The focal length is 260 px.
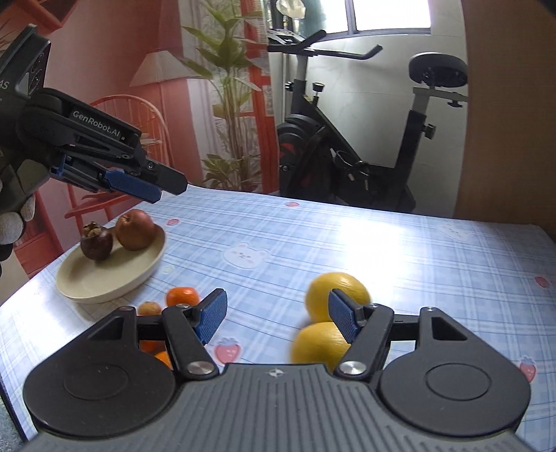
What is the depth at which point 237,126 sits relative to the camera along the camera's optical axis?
3.339 ft

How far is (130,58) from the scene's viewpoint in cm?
64.7

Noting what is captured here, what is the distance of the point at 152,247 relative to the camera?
36.6 cm

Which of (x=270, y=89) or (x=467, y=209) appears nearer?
(x=467, y=209)

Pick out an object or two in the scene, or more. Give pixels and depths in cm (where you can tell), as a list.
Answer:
- dark mangosteen (96, 242): 33.2 cm
- black exercise bike (351, 153)
- cream plate (104, 278): 31.4 cm
- red chair-and-plant backdrop (115, 70): 63.1 cm
- red apple (135, 229): 34.8 cm

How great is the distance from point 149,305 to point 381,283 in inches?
9.93

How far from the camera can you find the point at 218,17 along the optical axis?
765mm

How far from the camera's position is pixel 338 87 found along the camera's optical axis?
1.19m

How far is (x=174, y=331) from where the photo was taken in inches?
2.90

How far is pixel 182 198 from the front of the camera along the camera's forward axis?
552 millimetres

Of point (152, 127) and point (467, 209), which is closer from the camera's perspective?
point (467, 209)

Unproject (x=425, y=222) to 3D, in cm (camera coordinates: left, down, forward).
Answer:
(-24.5, -1.1, 37.6)

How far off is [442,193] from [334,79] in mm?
788

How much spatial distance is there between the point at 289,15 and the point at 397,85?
859 mm

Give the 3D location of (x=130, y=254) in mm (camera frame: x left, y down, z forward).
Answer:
(224, 38, 361)

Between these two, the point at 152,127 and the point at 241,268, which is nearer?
the point at 241,268

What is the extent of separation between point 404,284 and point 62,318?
435 millimetres

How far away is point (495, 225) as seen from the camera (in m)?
0.34
